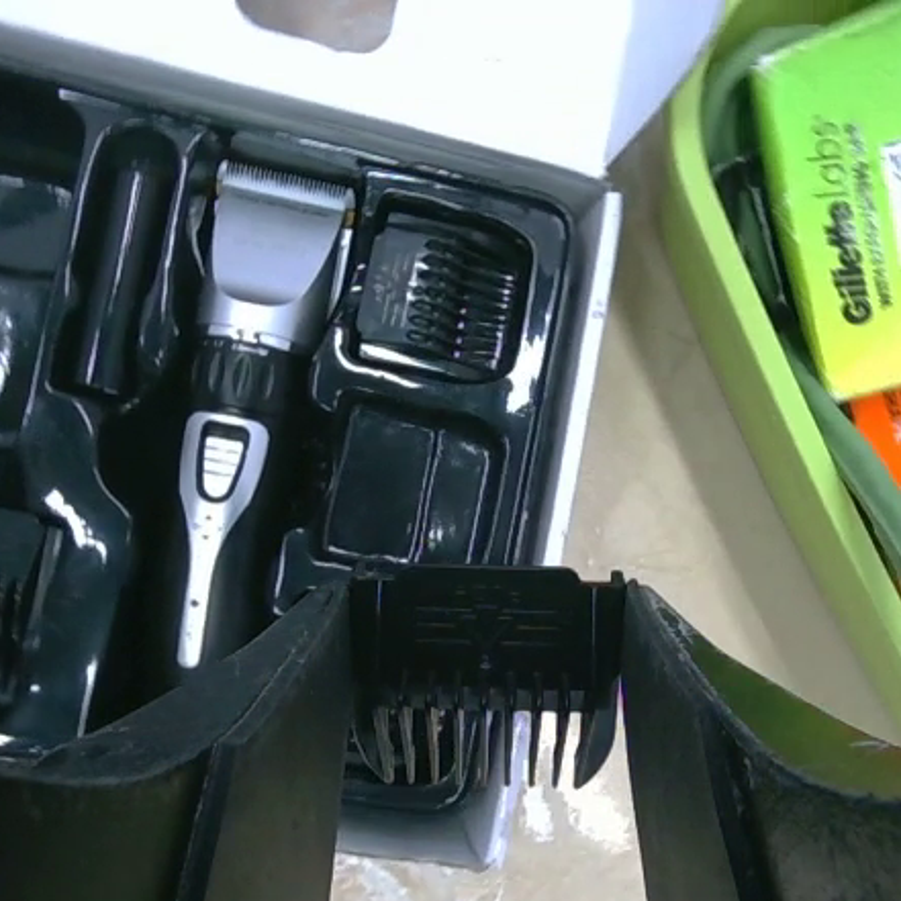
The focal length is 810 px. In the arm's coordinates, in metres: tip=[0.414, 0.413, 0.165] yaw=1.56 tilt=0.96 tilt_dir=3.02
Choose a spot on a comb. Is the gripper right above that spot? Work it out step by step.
Comb: at (485, 620)
Spot straight below the gripper: (488, 599)
Error right in the picture ≈ -0.003 m
Error up in the picture ≈ -0.003 m
Picture right, in the arm's axes = (cos(yaw), sin(yaw)) = (cos(1.56), sin(1.56)) = (0.011, 1.000)
Picture up, in the arm's axes = (-sin(yaw), cos(yaw)) = (-1.000, 0.011)
Move = error right · picture right + error up · picture up = -0.003 · (0.011, 1.000) + (-0.003) · (-1.000, 0.011) = (0.003, -0.003) m
Goal = tip + move = (0.414, 0.413) + (0.003, -0.003) = (0.417, 0.410) m
Distance to move = √(0.003² + (-0.003)²) = 0.004 m
Lined up (within 0.02 m)? 0.004 < 0.02, so yes
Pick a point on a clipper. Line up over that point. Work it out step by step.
Clipper: at (238, 409)
Spot straight below the gripper: (488, 599)
Error right in the picture ≈ -0.061 m
Error up in the picture ≈ 0.050 m
Picture right, in the arm's axes = (cos(yaw), sin(yaw)) = (cos(1.56), sin(1.56)) = (0.011, 1.000)
Picture up, in the arm's axes = (-sin(yaw), cos(yaw)) = (-1.000, 0.011)
Move = error right · picture right + error up · picture up = -0.061 · (0.011, 1.000) + 0.050 · (-1.000, 0.011) = (-0.051, -0.060) m
Goal = tip + move = (0.414, 0.413) + (-0.051, -0.060) = (0.363, 0.353) m
Distance to move = √((-0.051)² + (-0.060)²) = 0.079 m
Already lined up (within 0.02 m)? 0.079 ≥ 0.02, so no
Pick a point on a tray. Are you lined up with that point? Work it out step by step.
Tray: at (95, 593)
Spot straight below the gripper: (488, 599)
Error right in the picture ≈ -0.099 m
Error up in the picture ≈ -0.003 m
Picture right, in the arm's axes = (cos(yaw), sin(yaw)) = (cos(1.56), sin(1.56)) = (0.011, 1.000)
Picture up, in the arm's axes = (-sin(yaw), cos(yaw)) = (-1.000, 0.011)
Move = error right · picture right + error up · picture up = -0.099 · (0.011, 1.000) + (-0.003) · (-1.000, 0.011) = (0.002, -0.099) m
Goal = tip + move = (0.414, 0.413) + (0.002, -0.099) = (0.416, 0.314) m
Distance to move = √(0.002² + (-0.099)²) = 0.099 m
Lined up (within 0.02 m)? 0.099 ≥ 0.02, so no
